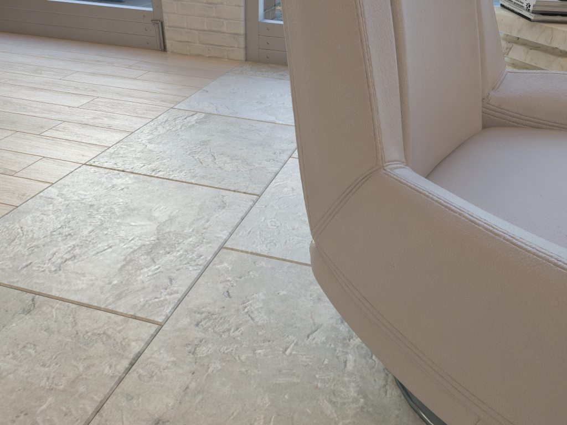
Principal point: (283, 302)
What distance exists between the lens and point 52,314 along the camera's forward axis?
116 centimetres

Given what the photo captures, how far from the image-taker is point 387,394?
100 centimetres

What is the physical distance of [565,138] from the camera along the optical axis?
3.25 ft

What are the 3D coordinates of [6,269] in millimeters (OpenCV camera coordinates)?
(-740, -89, 1289)

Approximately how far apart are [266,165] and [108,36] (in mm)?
2175

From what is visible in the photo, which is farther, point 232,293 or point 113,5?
point 113,5

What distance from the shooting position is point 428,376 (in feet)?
2.09

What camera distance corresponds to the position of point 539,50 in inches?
68.3

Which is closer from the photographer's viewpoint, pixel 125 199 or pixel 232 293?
pixel 232 293

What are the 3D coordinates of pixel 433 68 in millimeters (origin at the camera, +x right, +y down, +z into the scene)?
(257, -401, 828)

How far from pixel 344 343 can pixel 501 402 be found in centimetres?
57

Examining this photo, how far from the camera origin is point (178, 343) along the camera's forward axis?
110 centimetres

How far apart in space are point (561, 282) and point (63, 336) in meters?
1.00

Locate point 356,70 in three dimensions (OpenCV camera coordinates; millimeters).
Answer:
(94, -299, 620)

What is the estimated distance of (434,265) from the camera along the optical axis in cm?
58

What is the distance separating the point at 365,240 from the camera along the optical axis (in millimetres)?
672

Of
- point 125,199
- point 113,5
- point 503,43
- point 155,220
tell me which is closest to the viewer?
point 155,220

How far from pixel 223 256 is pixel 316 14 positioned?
2.68 feet

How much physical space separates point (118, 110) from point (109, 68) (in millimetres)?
746

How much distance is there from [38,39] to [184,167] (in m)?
2.39

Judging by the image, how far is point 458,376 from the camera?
0.60 meters

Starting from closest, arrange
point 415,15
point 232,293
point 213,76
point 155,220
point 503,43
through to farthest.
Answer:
1. point 415,15
2. point 232,293
3. point 155,220
4. point 503,43
5. point 213,76

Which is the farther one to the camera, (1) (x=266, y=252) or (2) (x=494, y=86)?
(1) (x=266, y=252)
